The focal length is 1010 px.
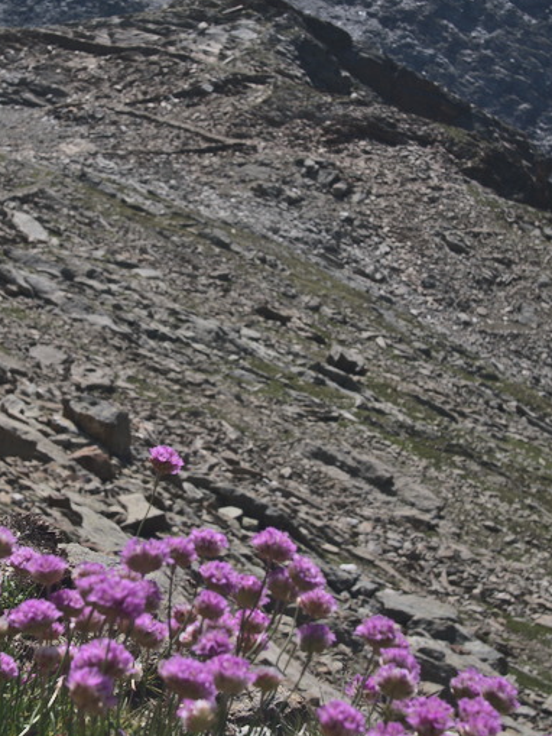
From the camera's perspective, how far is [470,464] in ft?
62.4

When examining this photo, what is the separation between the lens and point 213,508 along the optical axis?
1223cm

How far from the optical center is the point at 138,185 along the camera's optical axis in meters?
30.6

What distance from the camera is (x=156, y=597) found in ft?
12.9

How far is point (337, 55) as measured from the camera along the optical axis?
4735 centimetres

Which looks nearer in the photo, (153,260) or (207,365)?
(207,365)

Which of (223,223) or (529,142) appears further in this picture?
(529,142)

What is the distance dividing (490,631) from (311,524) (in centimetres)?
253

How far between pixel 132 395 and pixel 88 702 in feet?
39.8

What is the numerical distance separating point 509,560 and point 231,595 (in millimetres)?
12093

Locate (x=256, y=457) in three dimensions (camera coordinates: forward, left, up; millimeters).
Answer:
(14832, 299, -1302)

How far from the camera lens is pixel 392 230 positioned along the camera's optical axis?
33566 mm

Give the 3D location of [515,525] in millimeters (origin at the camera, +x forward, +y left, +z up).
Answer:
(16922, -3873, -2552)

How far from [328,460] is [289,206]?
57.9 feet

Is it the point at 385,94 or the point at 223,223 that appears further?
the point at 385,94

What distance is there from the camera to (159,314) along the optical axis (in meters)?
20.2

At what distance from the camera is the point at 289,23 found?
153ft

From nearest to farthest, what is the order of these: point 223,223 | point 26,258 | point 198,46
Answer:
point 26,258 < point 223,223 < point 198,46

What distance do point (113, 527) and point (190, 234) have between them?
17.3 m

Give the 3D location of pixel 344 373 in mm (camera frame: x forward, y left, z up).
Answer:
(21109, -1403, -105)

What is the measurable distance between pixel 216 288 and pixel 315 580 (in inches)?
771

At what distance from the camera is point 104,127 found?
3487 centimetres

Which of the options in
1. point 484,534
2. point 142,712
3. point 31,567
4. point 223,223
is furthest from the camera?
point 223,223
